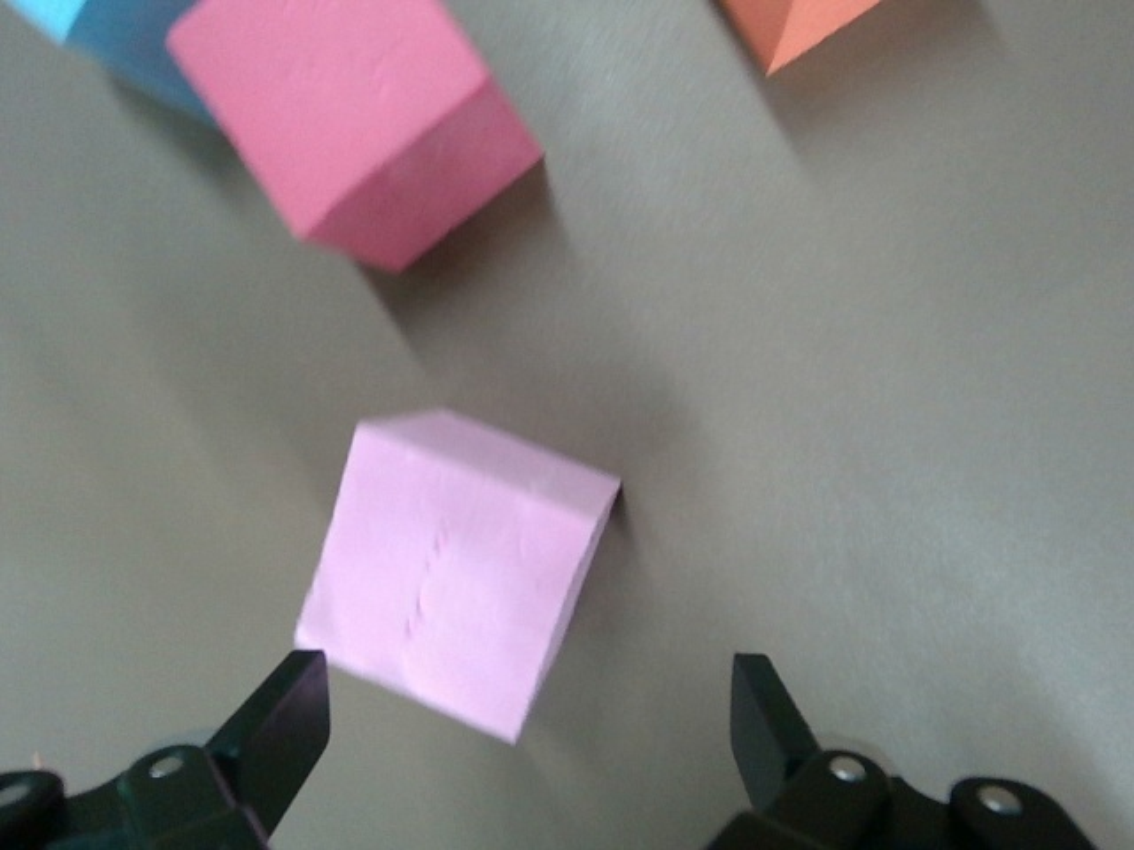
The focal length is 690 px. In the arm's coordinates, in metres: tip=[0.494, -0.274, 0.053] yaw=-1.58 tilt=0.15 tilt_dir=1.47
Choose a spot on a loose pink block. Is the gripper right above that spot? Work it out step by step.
Loose pink block: pixel (458, 567)
Going straight down, the gripper lands at: (530, 690)
Gap right in the picture ~ -0.017 m
Gap up in the picture ~ 0.030 m
Picture right, in the arm's axes = (cos(yaw), sin(yaw)) = (cos(-1.58), sin(-1.58)) = (-0.009, -1.000)
Picture up, in the arm's axes = (-sin(yaw), cos(yaw)) = (1.000, -0.009)
Move = gap right * picture right + gap up * picture up = -0.017 * (-0.009, -1.000) + 0.030 * (1.000, -0.009) = (0.030, 0.017) m
Target = tip + move = (0.494, -0.274) + (0.030, 0.017) = (0.524, -0.257) m
Length of the move = sqrt(0.030**2 + 0.017**2) = 0.034 m
Lined up (within 0.02 m)? 0.034 >= 0.02, so no
